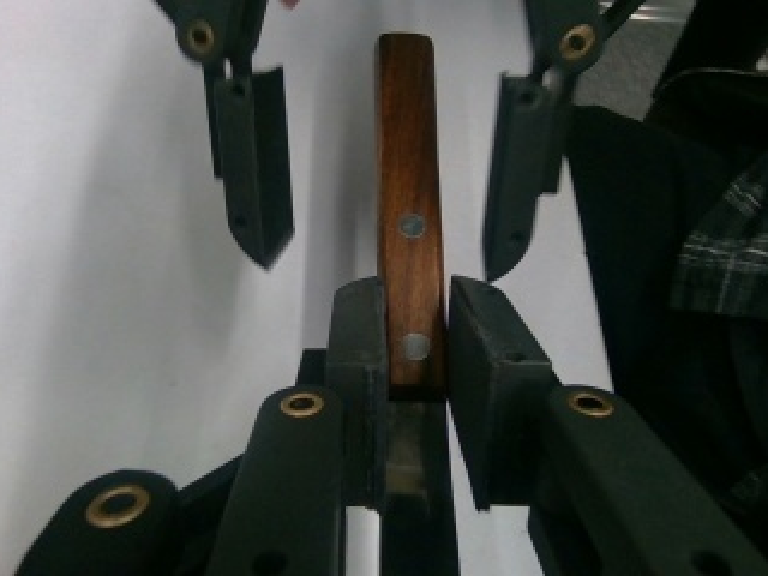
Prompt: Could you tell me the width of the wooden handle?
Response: About 1.2 cm

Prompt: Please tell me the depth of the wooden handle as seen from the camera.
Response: About 9.6 cm

